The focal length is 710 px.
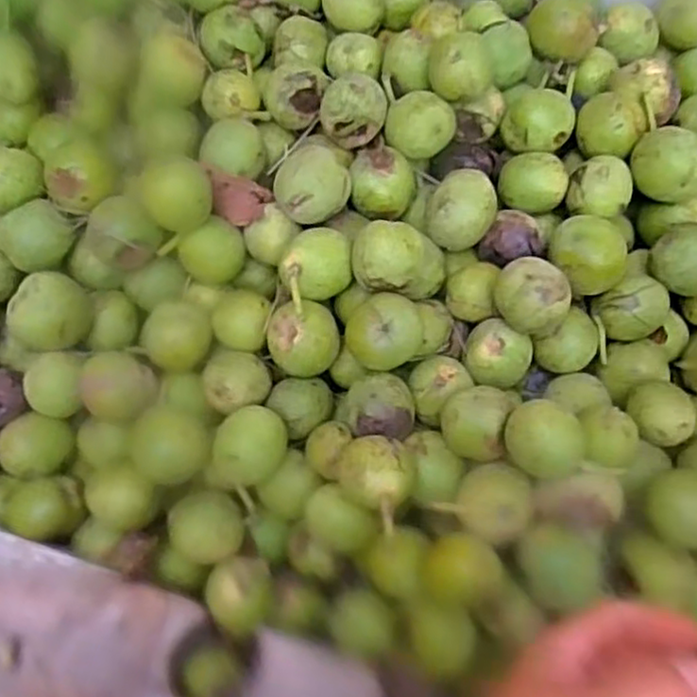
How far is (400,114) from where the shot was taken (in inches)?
18.39

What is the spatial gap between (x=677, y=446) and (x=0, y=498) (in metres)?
0.434

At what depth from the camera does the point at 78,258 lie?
1.552 ft

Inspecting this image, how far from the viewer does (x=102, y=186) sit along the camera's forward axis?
464mm

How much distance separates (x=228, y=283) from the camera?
483 mm

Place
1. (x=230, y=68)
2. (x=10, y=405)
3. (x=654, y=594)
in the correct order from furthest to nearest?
(x=230, y=68), (x=10, y=405), (x=654, y=594)

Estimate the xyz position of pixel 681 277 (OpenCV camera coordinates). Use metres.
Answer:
(0.210, -0.045, 0.445)

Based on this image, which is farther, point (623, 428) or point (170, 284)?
point (170, 284)

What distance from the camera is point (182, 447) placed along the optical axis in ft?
1.398

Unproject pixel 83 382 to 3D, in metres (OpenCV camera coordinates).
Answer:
(-0.164, 0.021, 0.435)

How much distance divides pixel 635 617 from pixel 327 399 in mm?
221

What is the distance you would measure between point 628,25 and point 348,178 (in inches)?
9.77

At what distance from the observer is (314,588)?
1.484 ft

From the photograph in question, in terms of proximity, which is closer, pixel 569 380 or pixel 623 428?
pixel 623 428

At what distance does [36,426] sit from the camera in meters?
0.451

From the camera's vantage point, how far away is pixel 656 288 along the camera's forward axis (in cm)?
44.8

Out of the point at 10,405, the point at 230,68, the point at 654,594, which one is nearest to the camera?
the point at 654,594

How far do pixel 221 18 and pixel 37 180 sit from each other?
16.5 centimetres

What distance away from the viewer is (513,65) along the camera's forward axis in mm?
500

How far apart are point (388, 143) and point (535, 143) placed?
9.9 centimetres

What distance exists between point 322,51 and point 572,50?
0.178 metres

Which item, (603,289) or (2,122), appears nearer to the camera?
(603,289)

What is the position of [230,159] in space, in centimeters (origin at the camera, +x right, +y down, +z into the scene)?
(-7.8, -12.6, 46.8)
